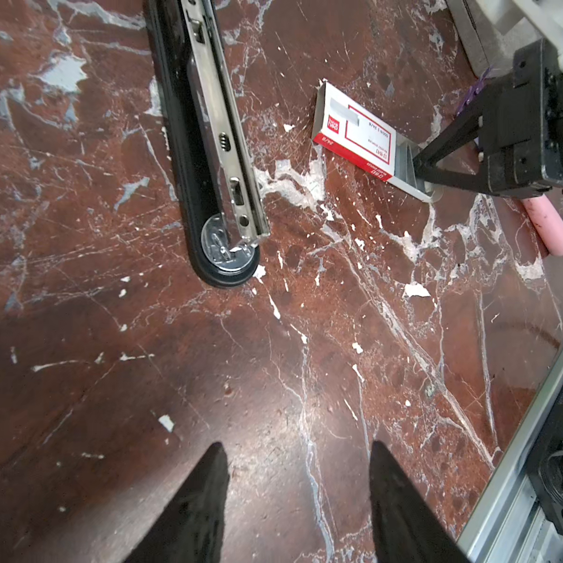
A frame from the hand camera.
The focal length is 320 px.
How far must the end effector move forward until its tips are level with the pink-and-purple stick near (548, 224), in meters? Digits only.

0.275

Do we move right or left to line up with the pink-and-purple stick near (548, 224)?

right

